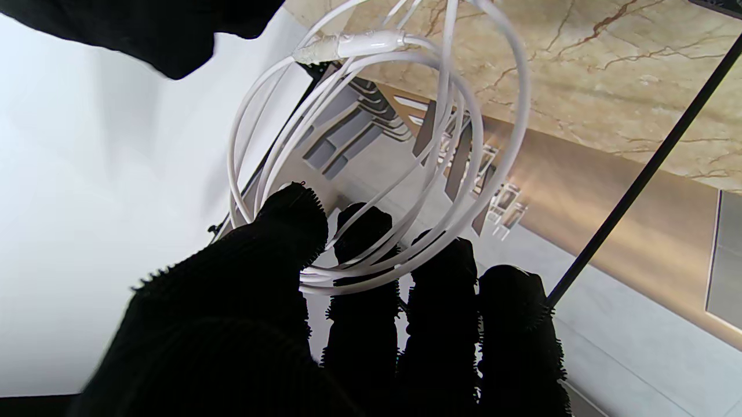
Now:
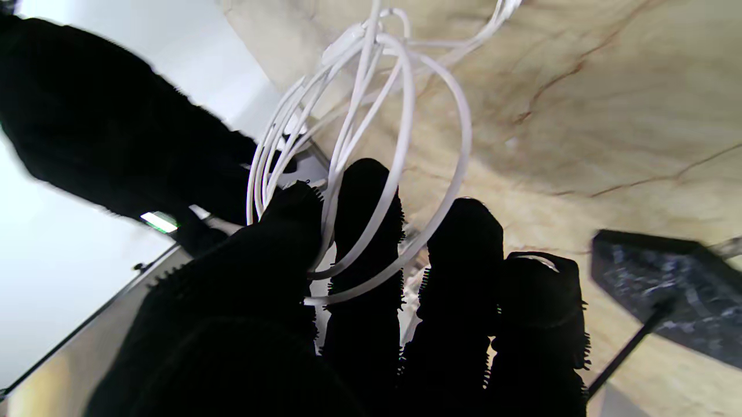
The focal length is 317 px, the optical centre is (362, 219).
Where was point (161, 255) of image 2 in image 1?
[225, 219]
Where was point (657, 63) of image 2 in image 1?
out of view
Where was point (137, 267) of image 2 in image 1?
[211, 229]
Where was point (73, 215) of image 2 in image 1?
[148, 204]
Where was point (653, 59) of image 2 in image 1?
out of view
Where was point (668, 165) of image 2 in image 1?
out of view
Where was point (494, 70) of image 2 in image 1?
out of view
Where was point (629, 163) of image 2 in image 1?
out of view
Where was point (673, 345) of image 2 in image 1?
out of view
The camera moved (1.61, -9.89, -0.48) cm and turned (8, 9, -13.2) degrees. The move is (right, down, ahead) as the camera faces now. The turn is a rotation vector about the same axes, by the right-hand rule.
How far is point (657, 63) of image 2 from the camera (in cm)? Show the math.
In image 1: out of view, so can't triangulate
Depth ≈ 10.9 cm
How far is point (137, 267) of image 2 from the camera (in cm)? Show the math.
In image 1: (211, 229)
Lens distortion: small
Without the rotation = (211, 229) rotated by (-8, -9, 13.2) degrees = (140, 232)
Disparity in y = 232 − 267 = -35 px
Pixels from centre = 232 − 219 = 13 px
Depth = (focal length × move down − pixels from centre × move ahead) ÷ disparity = (317 × (-9.89) − 13 × (-0.48)) ÷ (-35) = (-3135.13 − (-6.24)) ÷ (-35) = -3128.89 ÷ (-35) = 89.4 cm
